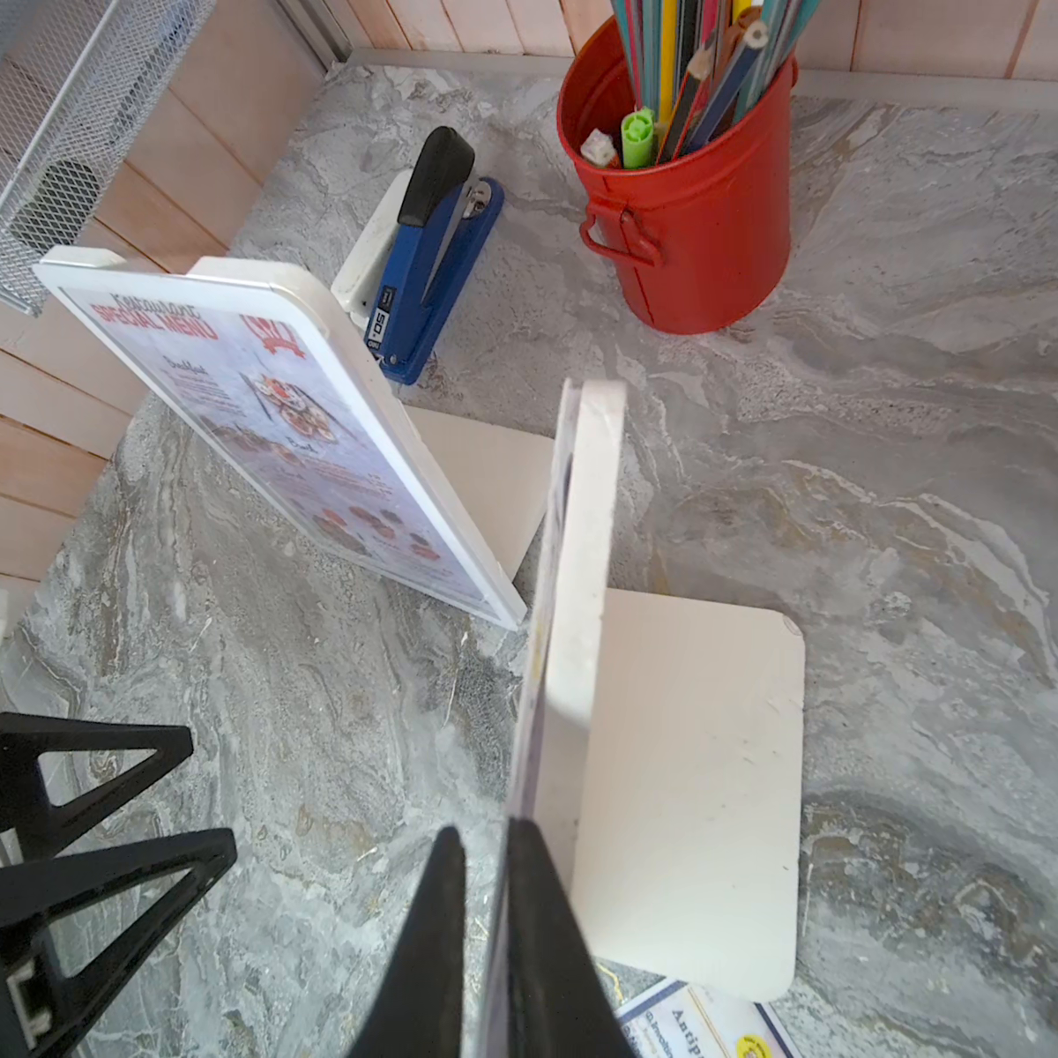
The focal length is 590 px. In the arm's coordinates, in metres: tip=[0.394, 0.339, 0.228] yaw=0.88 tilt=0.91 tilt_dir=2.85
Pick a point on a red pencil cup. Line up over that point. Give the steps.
Red pencil cup: pixel (688, 210)
Spot straight below the gripper: (696, 794)
Offset right in the picture ≈ 0.034 m
Offset up in the picture ≈ 0.220 m
Picture right, in the arm's axes = (cos(yaw), sin(yaw)) = (cos(0.88), sin(0.88)) = (0.637, 0.771)
Picture up, in the arm's axes = (-sin(yaw), cos(yaw)) = (-0.771, 0.637)
Move = offset right · picture right + offset up · picture up = 0.034 · (0.637, 0.771) + 0.220 · (-0.771, 0.637) = (-0.148, 0.166) m
Target = tip + move = (0.394, 0.339) + (-0.148, 0.166) = (0.246, 0.505) m
Length of the move = √((-0.148)² + 0.166²) = 0.222 m
Already lined up (within 0.02 m)? 0.222 ≥ 0.02, so no
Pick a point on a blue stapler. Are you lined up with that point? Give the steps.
Blue stapler: pixel (432, 249)
Spot straight below the gripper: (696, 794)
Offset right in the picture ≈ -0.132 m
Offset up in the picture ≈ 0.312 m
Picture right, in the arm's axes = (cos(yaw), sin(yaw)) = (cos(0.88), sin(0.88)) = (0.637, 0.771)
Picture up, in the arm's axes = (-sin(yaw), cos(yaw)) = (-0.771, 0.637)
Move = offset right · picture right + offset up · picture up = -0.132 · (0.637, 0.771) + 0.312 · (-0.771, 0.637) = (-0.325, 0.097) m
Target = tip + move = (0.394, 0.339) + (-0.325, 0.097) = (0.069, 0.436) m
Length of the move = √((-0.325)² + 0.097²) = 0.339 m
Lined up (within 0.02 m)? 0.339 ≥ 0.02, so no
